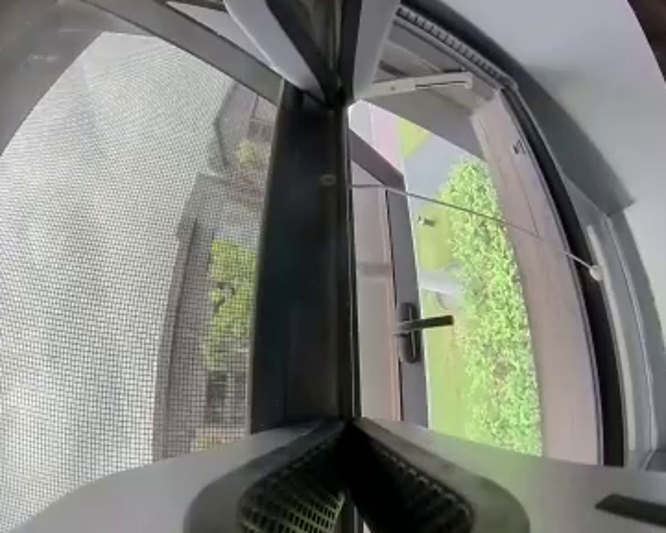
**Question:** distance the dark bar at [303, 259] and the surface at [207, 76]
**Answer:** about 17.2 in

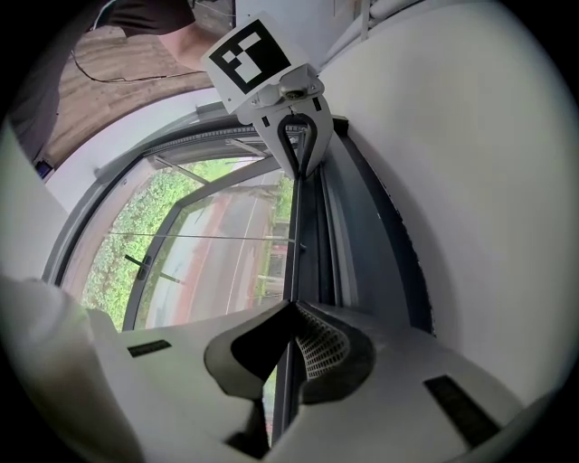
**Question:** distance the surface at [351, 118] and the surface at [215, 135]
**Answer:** about 17.0 in

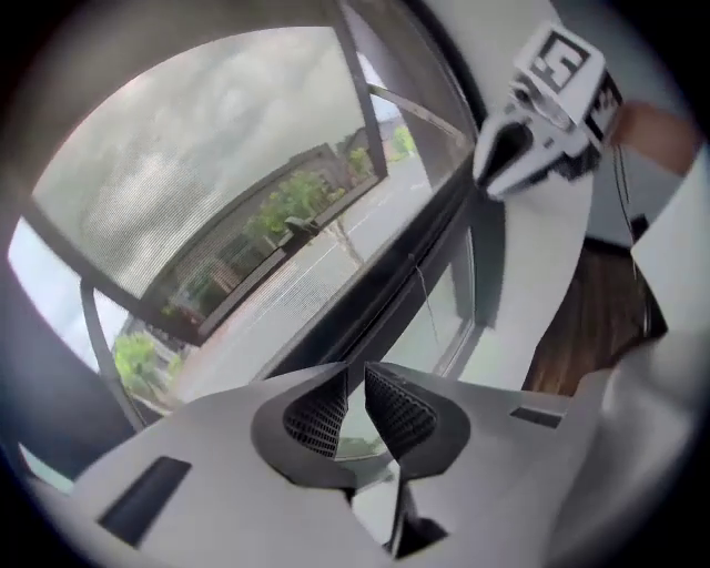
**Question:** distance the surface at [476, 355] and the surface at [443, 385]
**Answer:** about 38.4 in

